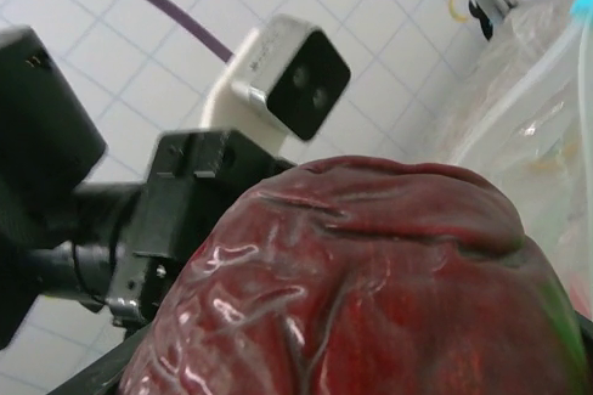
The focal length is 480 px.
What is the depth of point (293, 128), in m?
0.207
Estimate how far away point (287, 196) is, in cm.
7.9
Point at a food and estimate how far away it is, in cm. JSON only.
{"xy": [371, 304], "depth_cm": 6.5}
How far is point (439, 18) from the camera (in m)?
0.816
